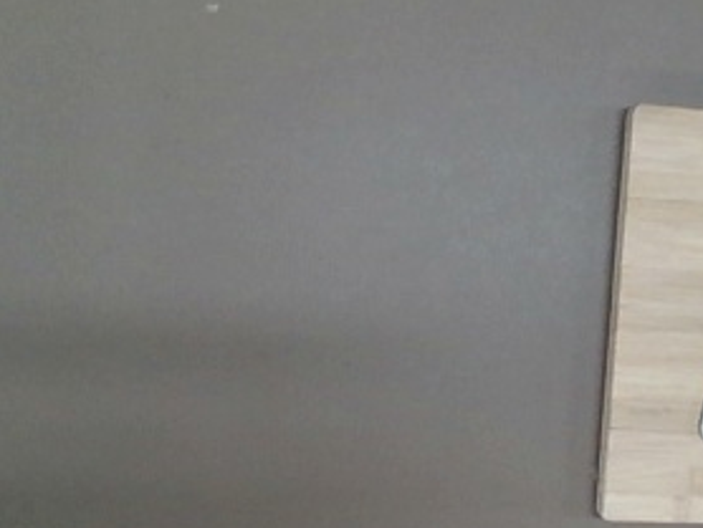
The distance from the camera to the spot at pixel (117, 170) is 55.6 cm.
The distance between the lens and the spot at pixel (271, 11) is 55.4 cm.
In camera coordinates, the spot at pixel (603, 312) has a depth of 55.2 cm.
